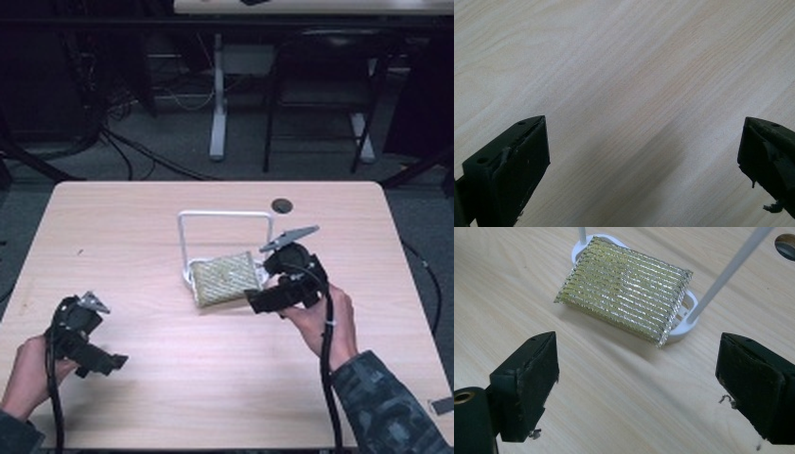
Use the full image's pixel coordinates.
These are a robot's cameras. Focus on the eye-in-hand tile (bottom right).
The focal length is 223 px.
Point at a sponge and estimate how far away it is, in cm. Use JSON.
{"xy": [626, 287], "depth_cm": 23.2}
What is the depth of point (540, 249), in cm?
29.7
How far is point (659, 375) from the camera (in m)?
0.238
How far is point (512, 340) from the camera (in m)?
0.249
